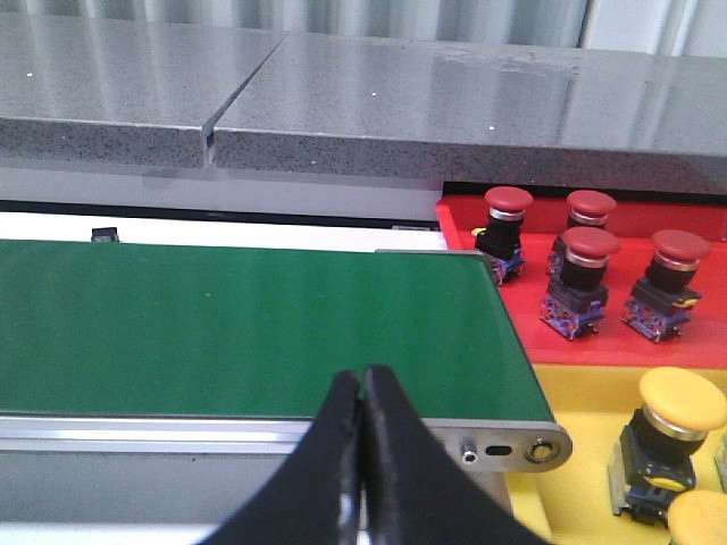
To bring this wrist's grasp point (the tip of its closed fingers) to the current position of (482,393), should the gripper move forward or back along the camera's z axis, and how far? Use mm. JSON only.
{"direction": "forward", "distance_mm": 148}

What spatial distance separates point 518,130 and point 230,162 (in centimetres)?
27.9

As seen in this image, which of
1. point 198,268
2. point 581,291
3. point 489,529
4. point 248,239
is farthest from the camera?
point 248,239

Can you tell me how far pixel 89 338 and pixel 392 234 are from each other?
12.68 inches

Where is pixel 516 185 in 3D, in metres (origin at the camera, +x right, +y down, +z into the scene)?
(0.150, -0.071, 0.538)

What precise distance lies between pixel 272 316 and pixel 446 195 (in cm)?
28.5

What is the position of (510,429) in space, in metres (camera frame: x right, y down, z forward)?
(0.066, 0.075, 0.246)

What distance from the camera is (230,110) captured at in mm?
553

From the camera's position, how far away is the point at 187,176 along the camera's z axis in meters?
0.537

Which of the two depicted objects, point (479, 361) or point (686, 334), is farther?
point (686, 334)

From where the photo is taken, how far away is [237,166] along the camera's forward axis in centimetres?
52.0

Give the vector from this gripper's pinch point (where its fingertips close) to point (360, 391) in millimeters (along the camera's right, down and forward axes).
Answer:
(-3, -8, -15)

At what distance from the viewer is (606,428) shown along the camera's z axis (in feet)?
1.116

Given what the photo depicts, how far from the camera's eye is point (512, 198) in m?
0.447

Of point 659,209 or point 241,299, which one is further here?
point 659,209

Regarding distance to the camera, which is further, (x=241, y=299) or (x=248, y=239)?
(x=248, y=239)

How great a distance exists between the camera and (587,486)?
304mm

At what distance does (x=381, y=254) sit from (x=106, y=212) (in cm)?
33.2

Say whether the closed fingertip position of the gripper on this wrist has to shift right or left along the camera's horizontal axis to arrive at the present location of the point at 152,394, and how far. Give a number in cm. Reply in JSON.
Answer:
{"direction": "left", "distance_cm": 9.7}

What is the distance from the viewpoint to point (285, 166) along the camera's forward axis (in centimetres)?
52.0

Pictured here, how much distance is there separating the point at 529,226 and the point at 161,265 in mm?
359

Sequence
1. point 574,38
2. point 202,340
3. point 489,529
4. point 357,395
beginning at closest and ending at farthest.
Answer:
point 489,529, point 357,395, point 202,340, point 574,38

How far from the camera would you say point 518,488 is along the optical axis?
26.5cm

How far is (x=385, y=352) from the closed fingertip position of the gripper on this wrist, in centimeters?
17.4

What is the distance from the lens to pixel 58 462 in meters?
0.251

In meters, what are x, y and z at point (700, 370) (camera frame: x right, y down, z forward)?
(0.210, 0.069, 0.348)

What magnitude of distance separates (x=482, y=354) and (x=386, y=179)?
0.278 metres
